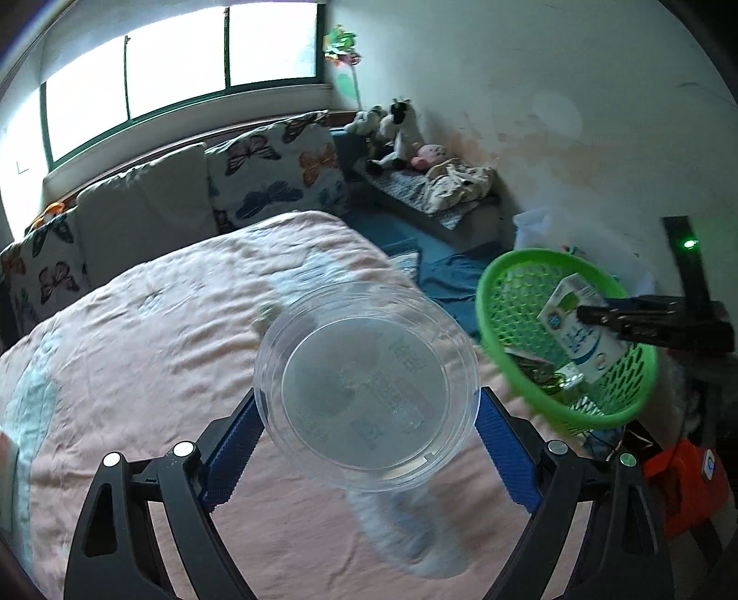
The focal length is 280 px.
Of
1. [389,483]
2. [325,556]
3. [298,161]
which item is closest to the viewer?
[389,483]

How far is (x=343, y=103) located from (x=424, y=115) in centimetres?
71.7

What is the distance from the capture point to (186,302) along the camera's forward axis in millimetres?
322

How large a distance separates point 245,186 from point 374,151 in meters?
0.656

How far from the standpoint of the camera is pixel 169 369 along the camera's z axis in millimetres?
246

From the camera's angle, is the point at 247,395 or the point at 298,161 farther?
the point at 298,161

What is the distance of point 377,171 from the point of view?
1185mm

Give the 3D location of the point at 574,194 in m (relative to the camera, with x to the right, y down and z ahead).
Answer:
(0.687, -0.399, 0.698)

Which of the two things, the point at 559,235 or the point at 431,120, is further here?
the point at 431,120

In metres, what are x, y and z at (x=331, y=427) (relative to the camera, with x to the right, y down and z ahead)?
(-0.016, 0.049, 0.114)

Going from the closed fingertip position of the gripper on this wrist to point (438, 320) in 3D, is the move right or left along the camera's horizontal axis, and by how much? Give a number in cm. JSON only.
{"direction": "right", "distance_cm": 3.7}

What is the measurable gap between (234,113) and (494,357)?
1.919m

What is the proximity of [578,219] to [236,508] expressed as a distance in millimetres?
1090

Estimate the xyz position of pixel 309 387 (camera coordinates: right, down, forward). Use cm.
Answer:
(-2.7, 3.3, 12.3)

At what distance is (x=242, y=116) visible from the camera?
1.336 meters

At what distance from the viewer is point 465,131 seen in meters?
0.956

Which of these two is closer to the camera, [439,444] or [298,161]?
[439,444]

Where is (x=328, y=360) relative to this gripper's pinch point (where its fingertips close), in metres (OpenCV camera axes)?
(-0.019, -0.013, 0.001)

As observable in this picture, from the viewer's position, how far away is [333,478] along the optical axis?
103 millimetres

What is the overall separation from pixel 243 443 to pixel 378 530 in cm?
13.8

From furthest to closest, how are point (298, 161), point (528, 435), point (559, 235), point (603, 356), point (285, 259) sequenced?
point (298, 161), point (559, 235), point (285, 259), point (603, 356), point (528, 435)

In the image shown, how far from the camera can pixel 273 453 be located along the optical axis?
0.648 ft

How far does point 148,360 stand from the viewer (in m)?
0.250

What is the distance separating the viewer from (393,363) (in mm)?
132

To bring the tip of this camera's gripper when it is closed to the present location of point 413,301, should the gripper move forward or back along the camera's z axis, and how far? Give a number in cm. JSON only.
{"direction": "forward", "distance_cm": 2.3}

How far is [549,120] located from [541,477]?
106.6 centimetres

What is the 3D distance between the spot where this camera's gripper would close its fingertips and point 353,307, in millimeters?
43
